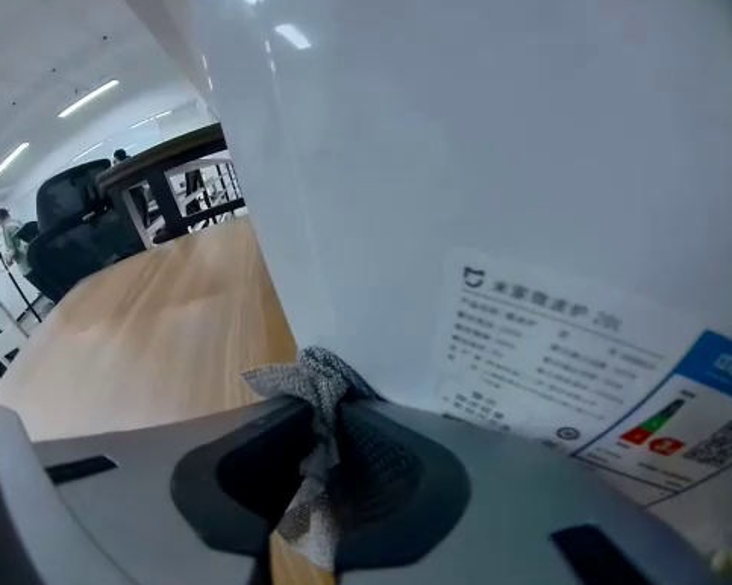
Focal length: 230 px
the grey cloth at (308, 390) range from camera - 98 mm
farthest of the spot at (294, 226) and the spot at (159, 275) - the spot at (159, 275)
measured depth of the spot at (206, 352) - 183 mm
